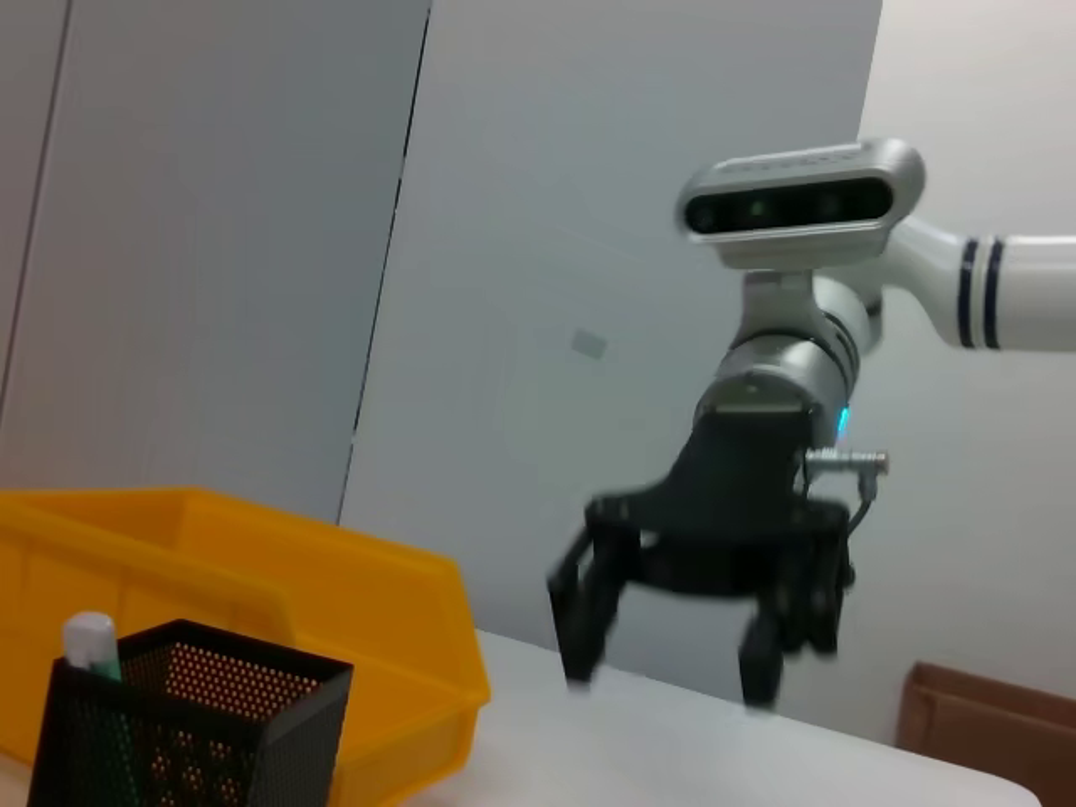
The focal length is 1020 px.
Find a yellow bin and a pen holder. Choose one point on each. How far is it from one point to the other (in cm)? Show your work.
Yellow bin: pixel (147, 559), depth ~ 43.7 cm
Pen holder: pixel (222, 718), depth ~ 30.2 cm
Difference in the image plane ~ 7.7 cm
Depth difference = 43.7 - 30.2 = 13.5 cm
Straight-line distance = sqrt(difference in the image plane**2 + depth difference**2) = sqrt(7.7**2 + 13.5**2) = 15.5 cm
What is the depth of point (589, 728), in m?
0.686
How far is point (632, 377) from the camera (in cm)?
93.4
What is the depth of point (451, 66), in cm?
93.9
